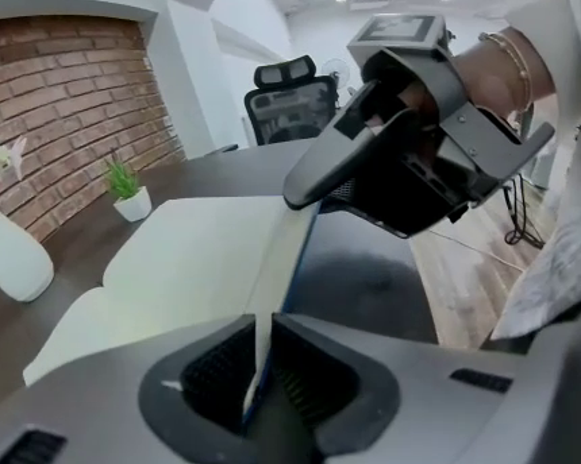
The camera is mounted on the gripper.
(1) Camera-to-office chair seen at (287, 96) range? Measure in cm. No need to be exact.
Solution: 102 cm.
(2) Depth estimate for the spot at pixel (343, 73), please. Measure in cm. No need to be exact.
Solution: 372 cm or so.
(3) How far off is the small potted plant seen at (131, 197) from the office chair seen at (287, 96)? Measure in cm. No need to be exact.
Solution: Best guess: 106 cm.
(4) Say how far the spot at pixel (299, 308) is from the spot at pixel (311, 111). Measure in cm. No need to be exact.
Solution: Approximately 114 cm.
